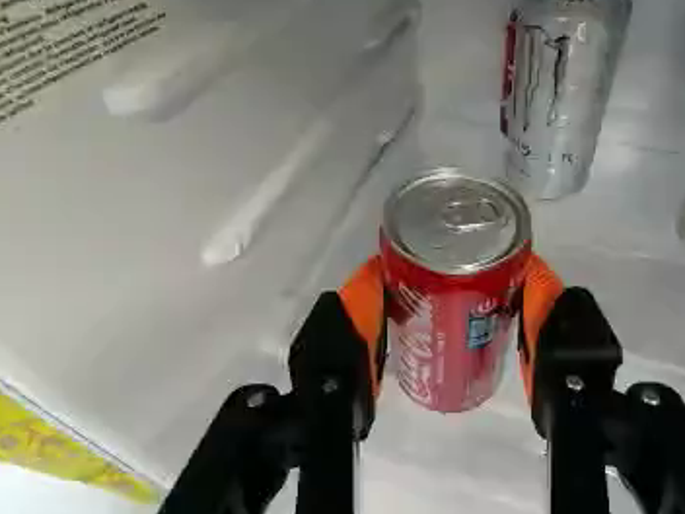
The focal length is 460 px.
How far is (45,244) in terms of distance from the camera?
0.170 meters

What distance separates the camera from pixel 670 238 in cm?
39.2

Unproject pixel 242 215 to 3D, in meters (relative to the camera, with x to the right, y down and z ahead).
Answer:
(-0.048, -0.022, 0.249)

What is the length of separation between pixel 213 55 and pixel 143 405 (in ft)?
0.499

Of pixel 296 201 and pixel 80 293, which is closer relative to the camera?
pixel 80 293

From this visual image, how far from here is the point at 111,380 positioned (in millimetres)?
212

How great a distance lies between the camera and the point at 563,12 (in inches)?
8.47

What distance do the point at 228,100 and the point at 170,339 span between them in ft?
0.358

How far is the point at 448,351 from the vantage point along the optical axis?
171 millimetres

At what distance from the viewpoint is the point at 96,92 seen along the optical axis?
0.166 metres

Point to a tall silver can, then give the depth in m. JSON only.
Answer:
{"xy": [565, 86], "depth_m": 0.243}

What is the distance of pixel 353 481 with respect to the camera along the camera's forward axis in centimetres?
11.2

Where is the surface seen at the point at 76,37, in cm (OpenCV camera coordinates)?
(-8.0, -6.8, 15.5)

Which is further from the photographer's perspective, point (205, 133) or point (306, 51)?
point (306, 51)

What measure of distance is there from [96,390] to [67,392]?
0.012 m

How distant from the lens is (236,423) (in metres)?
0.130

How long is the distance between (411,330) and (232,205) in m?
0.118

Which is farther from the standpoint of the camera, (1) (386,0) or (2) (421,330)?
(1) (386,0)

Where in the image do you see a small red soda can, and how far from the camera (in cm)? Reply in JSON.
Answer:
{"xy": [454, 296], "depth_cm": 14.7}
